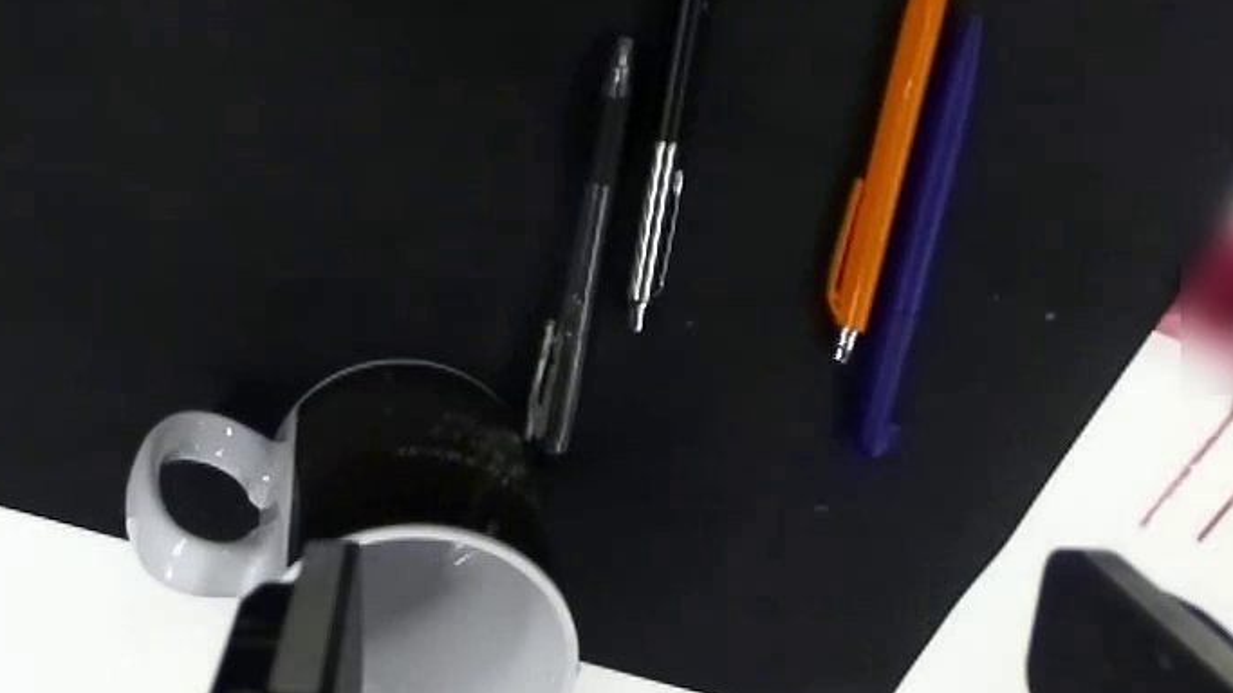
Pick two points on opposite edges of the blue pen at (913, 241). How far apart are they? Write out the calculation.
Physical size ≈ 13.7 cm
Endpoints: (866, 454), (965, 15)
Size in pixels = √((965 − 866)² + (454 − 15)²) = 450 px
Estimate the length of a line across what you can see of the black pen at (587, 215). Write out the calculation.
Physical size ≈ 12.8 cm
Endpoints: (544, 450), (621, 39)
Size in pixels = √((621 − 544)² + (450 − 39)²) = 418 px
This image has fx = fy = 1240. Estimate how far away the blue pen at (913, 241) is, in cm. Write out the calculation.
Distance = focal length × physical size ÷ size in pixels = 1240 × 13.7 ÷ 450 = 37.8 cm
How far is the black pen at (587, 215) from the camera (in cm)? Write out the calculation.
Distance = focal length × physical size ÷ size in pixels = 1240 × 12.8 ÷ 418 = 38.0 cm
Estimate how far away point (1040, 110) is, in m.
0.36
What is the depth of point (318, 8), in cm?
33.7
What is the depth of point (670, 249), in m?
0.38
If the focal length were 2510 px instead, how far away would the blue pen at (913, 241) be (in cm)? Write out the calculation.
Distance = focal length × physical size ÷ size in pixels = 2510 × 13.7 ÷ 450 = 76.4 cm
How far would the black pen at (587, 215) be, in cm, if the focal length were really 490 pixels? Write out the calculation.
Distance = focal length × physical size ÷ size in pixels = 490 × 12.8 ÷ 418 = 15.0 cm
